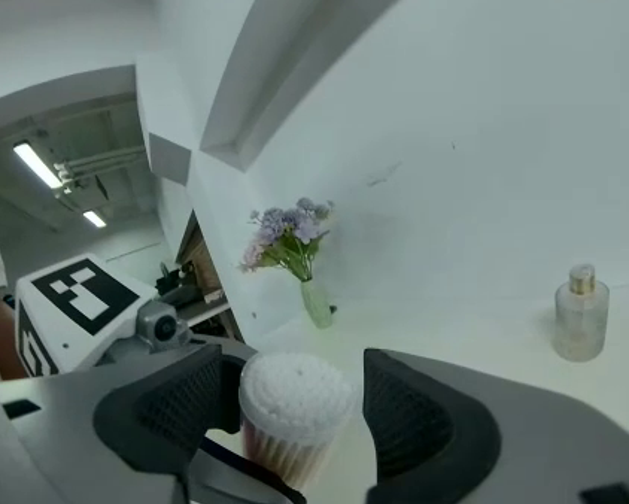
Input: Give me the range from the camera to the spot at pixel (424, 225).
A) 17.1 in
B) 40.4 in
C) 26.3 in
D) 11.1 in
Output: A
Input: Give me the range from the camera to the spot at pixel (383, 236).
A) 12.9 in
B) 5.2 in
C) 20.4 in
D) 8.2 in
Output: C
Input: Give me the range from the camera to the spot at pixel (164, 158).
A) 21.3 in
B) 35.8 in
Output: B
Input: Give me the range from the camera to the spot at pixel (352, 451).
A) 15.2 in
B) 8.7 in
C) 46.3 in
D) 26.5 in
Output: B
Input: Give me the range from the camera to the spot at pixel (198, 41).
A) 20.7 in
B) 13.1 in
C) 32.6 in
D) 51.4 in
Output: A
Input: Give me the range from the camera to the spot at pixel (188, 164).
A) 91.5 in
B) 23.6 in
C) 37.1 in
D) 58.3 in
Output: C
